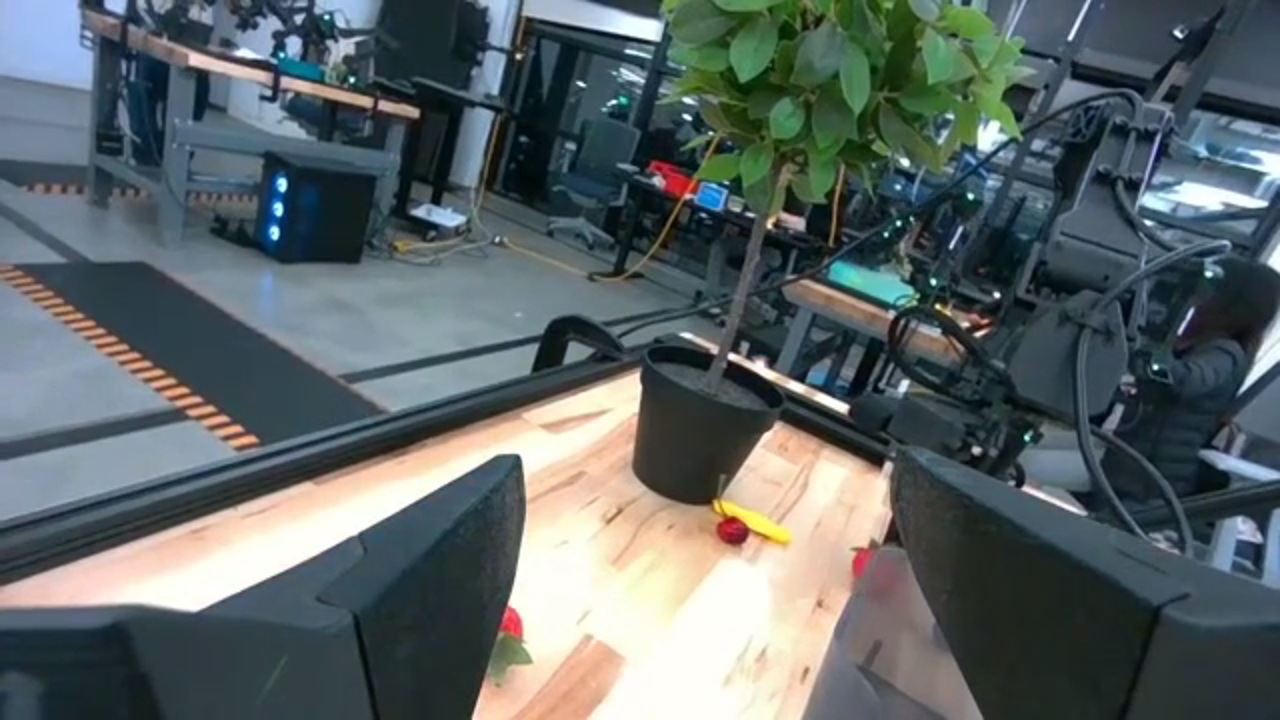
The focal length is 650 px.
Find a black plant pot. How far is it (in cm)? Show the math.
Pixel: (701, 433)
Edges: (640, 407), (750, 450)
Span in pixels = √((750 − 640)² + (450 − 407)²) = 118 px
Actual span ≈ 9.5 cm
Depth = focal length × actual span / span in pixels = 650 × 9.5 / 118 = 52.3 cm
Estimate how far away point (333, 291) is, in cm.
322.5
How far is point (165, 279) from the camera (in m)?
2.744
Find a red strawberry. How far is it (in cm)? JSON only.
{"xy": [731, 529], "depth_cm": 50.6}
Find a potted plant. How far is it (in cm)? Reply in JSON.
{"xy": [829, 81], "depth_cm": 37.3}
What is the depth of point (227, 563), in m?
0.330
